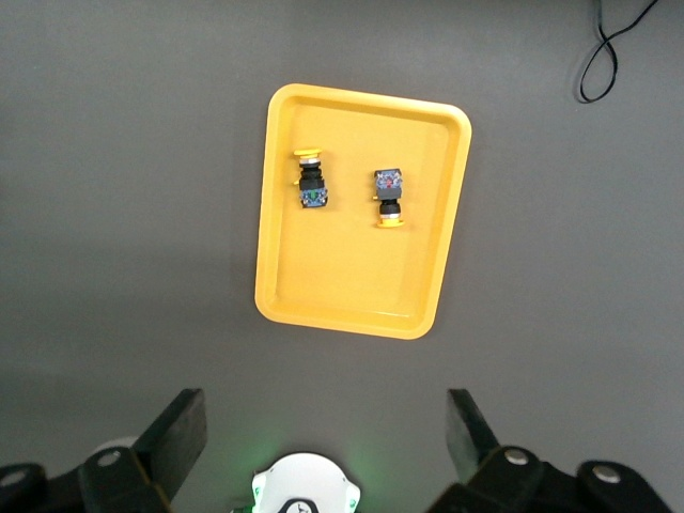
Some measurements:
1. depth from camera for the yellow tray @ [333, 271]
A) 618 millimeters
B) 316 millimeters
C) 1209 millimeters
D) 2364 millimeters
A) 618 millimeters
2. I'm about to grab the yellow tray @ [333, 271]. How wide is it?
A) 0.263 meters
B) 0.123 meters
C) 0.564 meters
A) 0.263 meters
